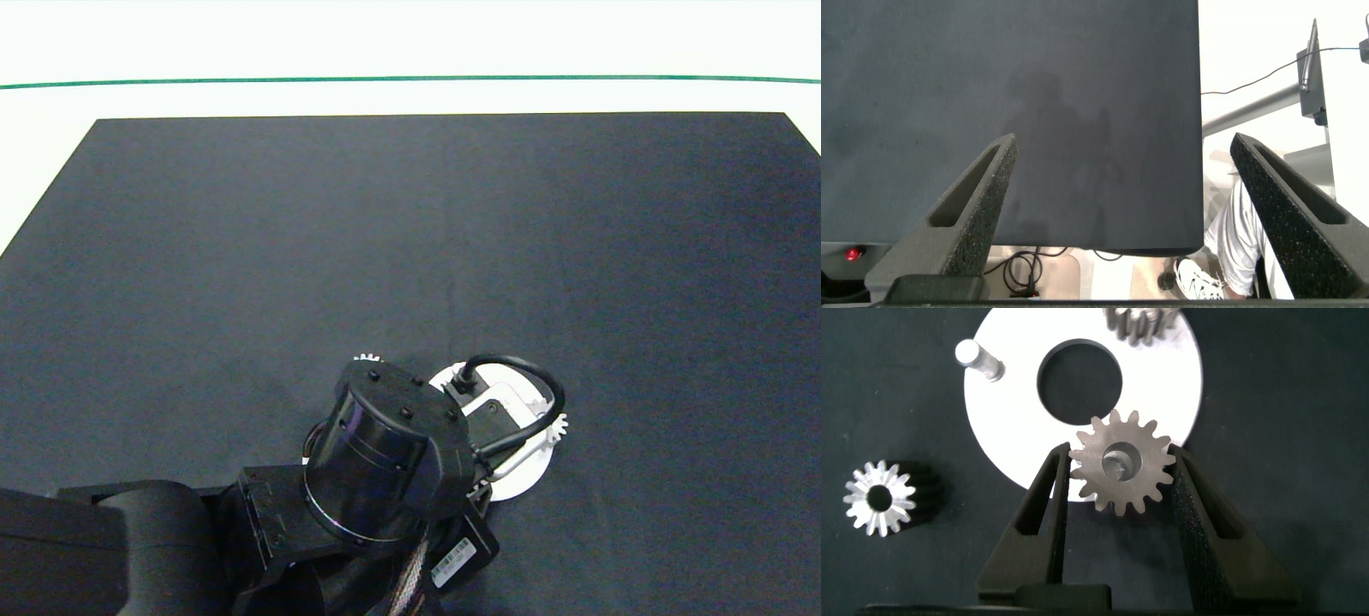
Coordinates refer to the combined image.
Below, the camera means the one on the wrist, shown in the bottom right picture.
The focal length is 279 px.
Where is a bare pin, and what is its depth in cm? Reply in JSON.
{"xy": [979, 359], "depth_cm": 13.9}
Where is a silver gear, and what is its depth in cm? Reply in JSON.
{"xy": [1121, 473], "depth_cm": 11.1}
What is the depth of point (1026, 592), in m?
0.062
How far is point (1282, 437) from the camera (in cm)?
15.9
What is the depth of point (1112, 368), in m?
0.164
